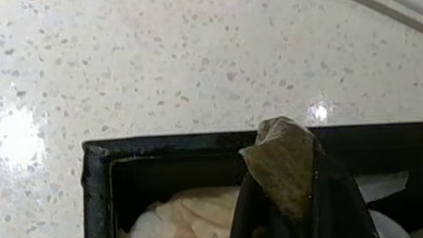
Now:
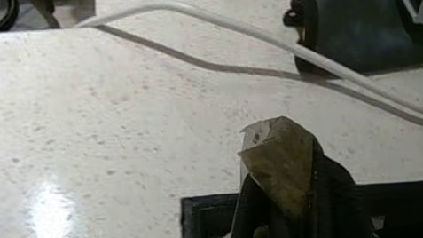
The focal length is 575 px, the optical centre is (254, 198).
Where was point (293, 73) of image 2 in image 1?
out of view
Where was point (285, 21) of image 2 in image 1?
out of view
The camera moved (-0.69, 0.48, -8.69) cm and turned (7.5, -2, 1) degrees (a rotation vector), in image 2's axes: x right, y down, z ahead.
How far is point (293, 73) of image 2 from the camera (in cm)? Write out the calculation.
Match in image 1: out of view, so can't triangulate
Depth ≈ 40.3 cm
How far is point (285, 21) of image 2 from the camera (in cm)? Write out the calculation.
Match in image 1: out of view, so can't triangulate
Depth ≈ 42.0 cm
